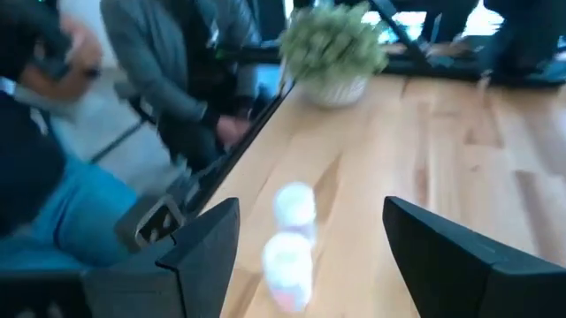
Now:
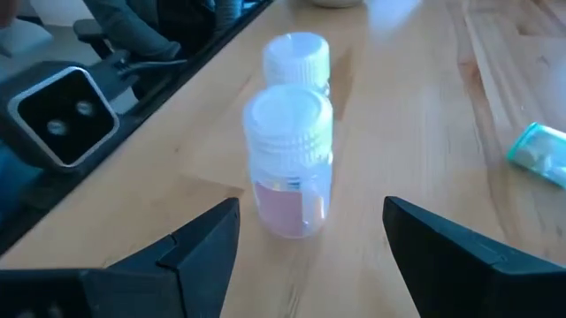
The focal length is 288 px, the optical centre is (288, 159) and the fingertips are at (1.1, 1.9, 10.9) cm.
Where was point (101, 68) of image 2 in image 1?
[176, 188]
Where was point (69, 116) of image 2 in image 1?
[158, 226]
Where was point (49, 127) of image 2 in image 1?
[149, 237]
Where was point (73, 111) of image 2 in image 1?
[161, 225]
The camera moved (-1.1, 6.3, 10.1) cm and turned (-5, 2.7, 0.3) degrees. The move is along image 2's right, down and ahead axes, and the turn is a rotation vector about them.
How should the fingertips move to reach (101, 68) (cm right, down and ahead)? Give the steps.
In image 1: (176, 188)
Lens distortion: small
Corrected for the turn = (176, 188) rotated by (5, -2.7, -0.3) degrees = (161, 164)
Parallax in y = 164 − 68 = 96 px
Pixels from centre = 164 − 159 = 5 px
Depth = (focal length × move down − pixels from centre × move ahead) ÷ parallax = (288 × 6.3 − 5 × 10.1) ÷ 96 = (1814.4 − 50.5) ÷ 96 = 1763.9 ÷ 96 = 18.4 cm
Right of the camera ≈ -12.2 cm
Down from the camera ≈ -5.9 cm
Offset = (right, down, depth) − fingertips = (-12.2, -5.9, 18.4) − (1.1, 1.9, 10.9) = (-13.3, -7.8, 7.5) cm
Would closing now pinch that exact spot? no
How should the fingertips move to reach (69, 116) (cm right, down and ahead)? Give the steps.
In image 1: (158, 226)
Lens distortion: small
Corrected for the turn = (158, 226) rotated by (5, -2.7, -0.3) degrees = (144, 202)
Parallax in y = 202 − 116 = 86 px
Pixels from centre = 202 − 159 = 43 px
Depth = (focal length × move down − pixels from centre × move ahead) ÷ parallax = (288 × 6.3 − 43 × 10.1) ÷ 86 = (1814.4 − 434.3) ÷ 86 = 1380.1 ÷ 86 = 16.0 cm
Right of the camera ≈ -12.4 cm
Down from the camera ≈ -2.4 cm
Offset = (right, down, depth) − fingertips = (-12.4, -2.4, 16.0) − (1.1, 1.9, 10.9) = (-13.5, -4.3, 5.1) cm
Would closing now pinch that exact spot? no
